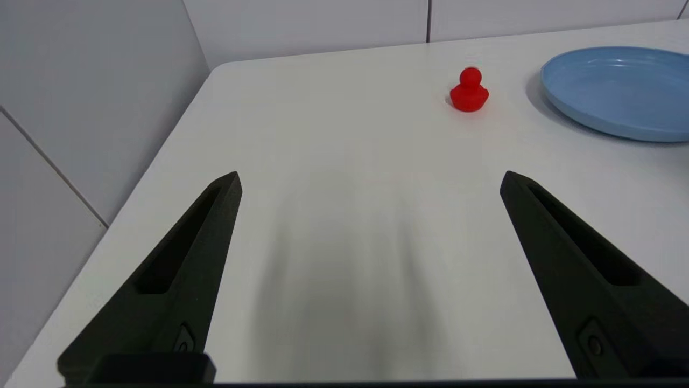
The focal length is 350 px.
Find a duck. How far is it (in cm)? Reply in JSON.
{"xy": [469, 90], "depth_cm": 41.2}
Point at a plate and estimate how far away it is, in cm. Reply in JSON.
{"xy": [619, 92], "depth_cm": 41.6}
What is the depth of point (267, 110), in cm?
48.1
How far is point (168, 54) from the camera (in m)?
0.492
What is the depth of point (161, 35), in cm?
47.8
